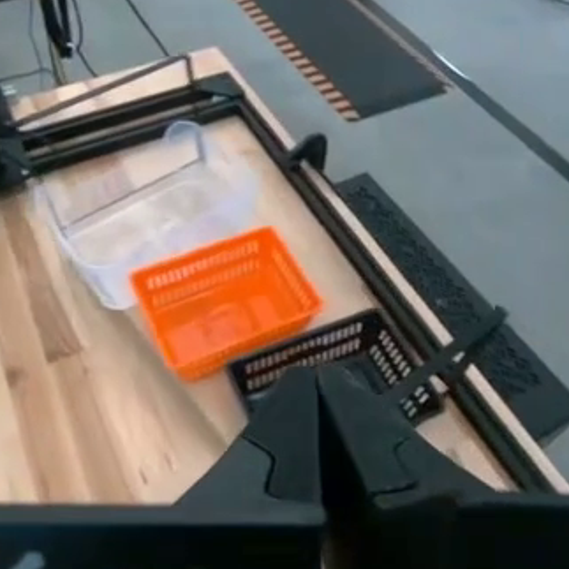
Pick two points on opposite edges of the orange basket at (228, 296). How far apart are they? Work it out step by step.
Real span ≈ 12.3 cm
Opposite edges: (203, 248), (252, 350)
Span in the image = sqrt((252 - 203)^2 + (350 - 248)^2) = 113 px
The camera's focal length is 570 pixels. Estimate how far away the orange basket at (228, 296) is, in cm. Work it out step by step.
Depth = focal length * real span / span in the image = 570 * 12.3 / 113 = 62.0 cm
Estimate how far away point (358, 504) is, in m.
0.070
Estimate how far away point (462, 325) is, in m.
0.957
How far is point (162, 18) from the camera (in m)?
2.616
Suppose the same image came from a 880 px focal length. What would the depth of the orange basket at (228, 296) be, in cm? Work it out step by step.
Depth = focal length * real span / span in the image = 880 * 12.3 / 113 = 95.8 cm
